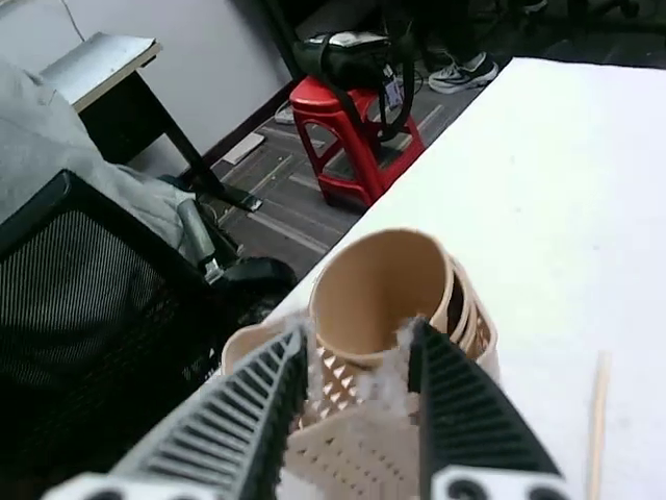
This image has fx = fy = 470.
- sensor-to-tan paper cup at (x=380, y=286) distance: 10 inches.
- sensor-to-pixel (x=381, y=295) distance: 10 inches.
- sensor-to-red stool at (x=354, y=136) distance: 47 inches.
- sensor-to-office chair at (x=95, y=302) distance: 24 inches.
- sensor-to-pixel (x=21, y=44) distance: 58 inches.
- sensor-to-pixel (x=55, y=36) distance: 60 inches.
